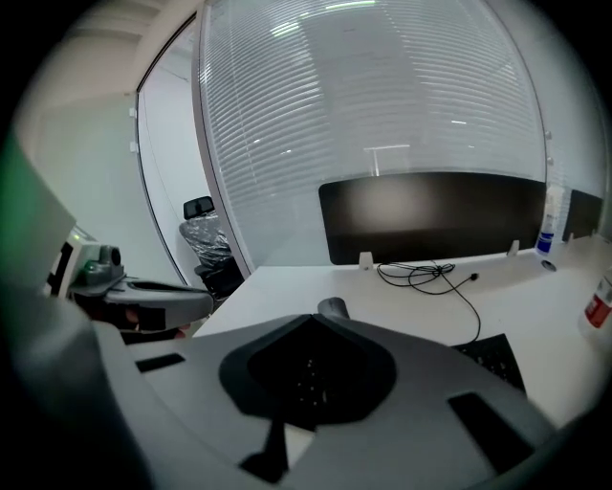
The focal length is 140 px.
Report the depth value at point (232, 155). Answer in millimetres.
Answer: 428 millimetres
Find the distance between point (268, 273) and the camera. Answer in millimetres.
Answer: 505 millimetres
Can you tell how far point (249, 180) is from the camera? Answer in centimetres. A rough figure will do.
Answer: 45 centimetres
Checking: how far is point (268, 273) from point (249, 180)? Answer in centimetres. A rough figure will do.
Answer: 33 centimetres
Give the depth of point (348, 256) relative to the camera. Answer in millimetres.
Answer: 407 millimetres
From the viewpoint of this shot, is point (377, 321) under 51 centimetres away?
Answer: yep
